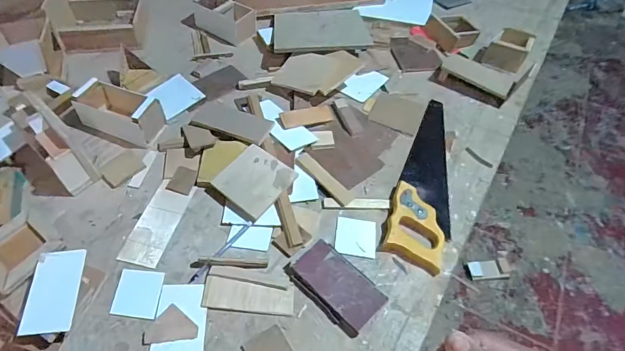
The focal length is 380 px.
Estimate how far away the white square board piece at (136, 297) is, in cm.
59.8
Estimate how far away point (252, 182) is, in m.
0.690
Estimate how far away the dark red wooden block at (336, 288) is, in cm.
58.9
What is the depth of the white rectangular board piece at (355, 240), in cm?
65.3
